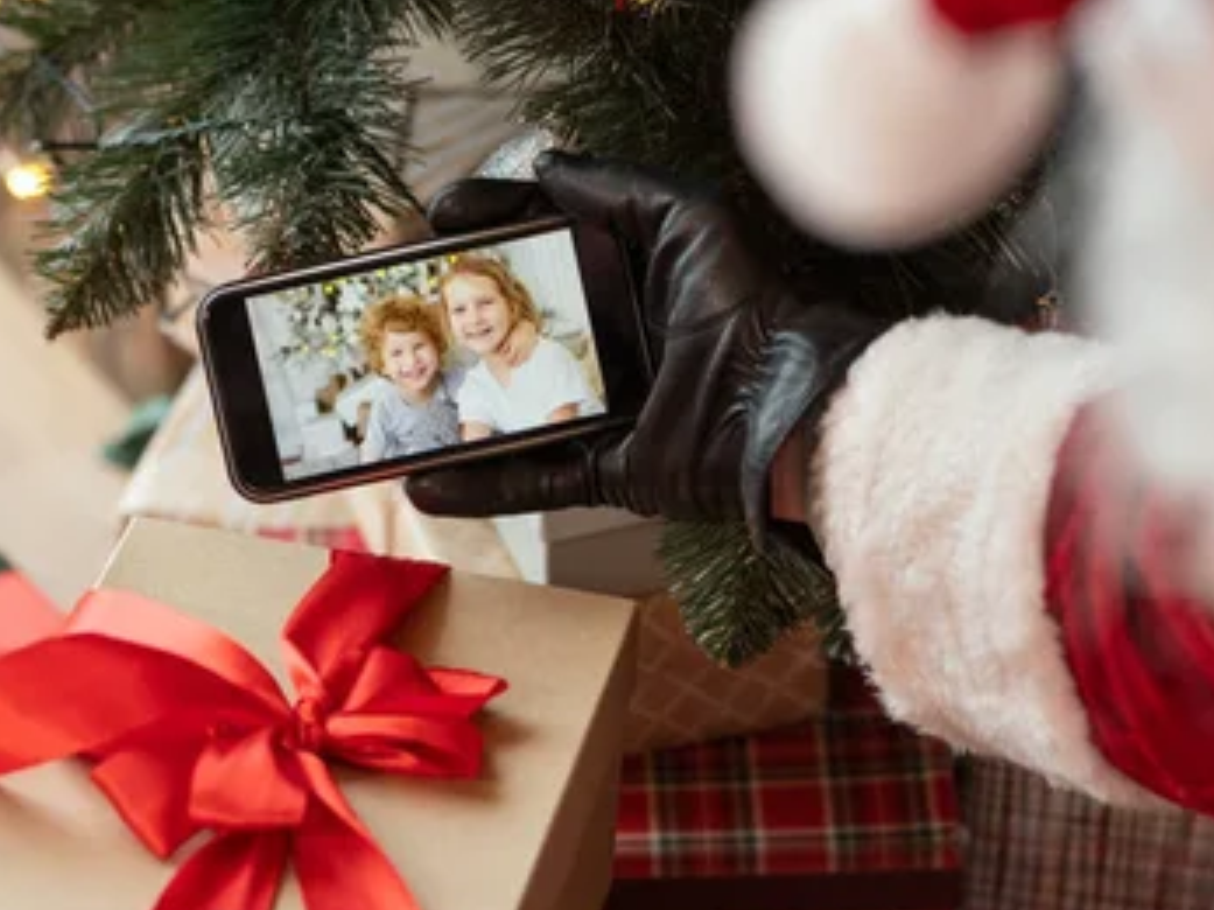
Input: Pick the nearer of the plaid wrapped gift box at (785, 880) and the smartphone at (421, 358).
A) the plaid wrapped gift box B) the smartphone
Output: B
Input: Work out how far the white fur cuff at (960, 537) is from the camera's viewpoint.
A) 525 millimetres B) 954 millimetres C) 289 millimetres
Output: B
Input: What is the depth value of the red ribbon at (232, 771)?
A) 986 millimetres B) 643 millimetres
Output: A
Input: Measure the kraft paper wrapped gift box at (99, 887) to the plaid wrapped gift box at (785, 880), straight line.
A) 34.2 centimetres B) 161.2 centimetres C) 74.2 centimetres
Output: A
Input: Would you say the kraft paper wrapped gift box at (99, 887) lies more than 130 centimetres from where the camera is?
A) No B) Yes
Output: A
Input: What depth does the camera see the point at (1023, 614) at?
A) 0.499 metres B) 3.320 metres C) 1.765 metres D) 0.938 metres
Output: D
